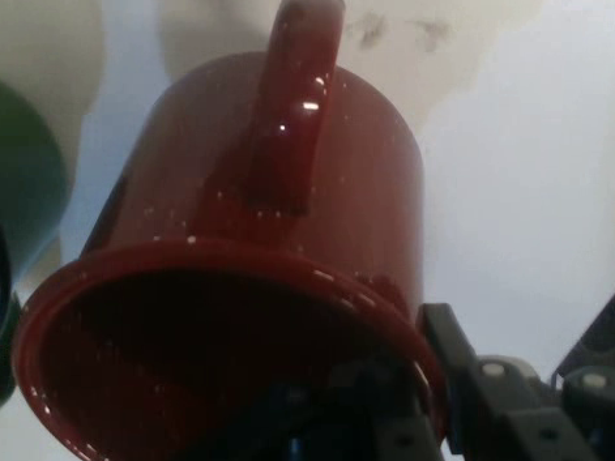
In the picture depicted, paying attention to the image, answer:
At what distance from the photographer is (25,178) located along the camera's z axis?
9.89 inches

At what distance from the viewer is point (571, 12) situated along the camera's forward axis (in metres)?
0.245

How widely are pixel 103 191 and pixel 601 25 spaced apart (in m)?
0.173

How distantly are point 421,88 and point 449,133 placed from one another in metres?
0.019

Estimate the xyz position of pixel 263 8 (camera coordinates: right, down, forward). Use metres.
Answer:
(-0.014, -0.071, 0.250)

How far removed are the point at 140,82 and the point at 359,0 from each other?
0.254 ft

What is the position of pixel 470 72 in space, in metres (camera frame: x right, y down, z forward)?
(0.052, -0.051, 0.256)

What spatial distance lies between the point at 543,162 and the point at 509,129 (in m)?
0.016

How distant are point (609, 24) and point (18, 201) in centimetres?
18.8

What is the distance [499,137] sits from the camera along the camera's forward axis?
10.42 inches

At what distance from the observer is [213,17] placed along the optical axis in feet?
0.827

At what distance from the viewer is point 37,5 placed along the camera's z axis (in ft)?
0.827

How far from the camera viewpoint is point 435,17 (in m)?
0.248

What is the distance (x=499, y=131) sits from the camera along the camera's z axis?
0.264m

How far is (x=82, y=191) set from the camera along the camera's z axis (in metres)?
0.281

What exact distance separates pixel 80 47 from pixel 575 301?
19.3 centimetres

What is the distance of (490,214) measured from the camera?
0.277 metres

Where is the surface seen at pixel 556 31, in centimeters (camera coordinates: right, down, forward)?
(7.6, -6.1, 24.8)
